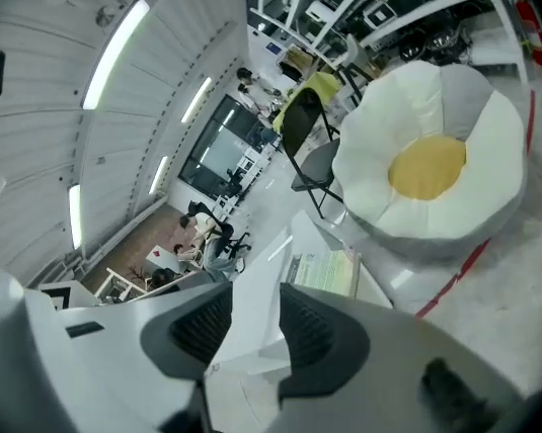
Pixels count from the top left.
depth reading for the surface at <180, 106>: 271 cm
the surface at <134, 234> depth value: 348 cm
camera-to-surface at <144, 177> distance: 312 cm
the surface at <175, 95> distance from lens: 242 cm
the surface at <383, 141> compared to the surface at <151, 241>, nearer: the surface at <383, 141>
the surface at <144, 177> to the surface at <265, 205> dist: 324 cm
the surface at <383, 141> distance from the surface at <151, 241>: 527 cm
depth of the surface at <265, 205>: 304 cm
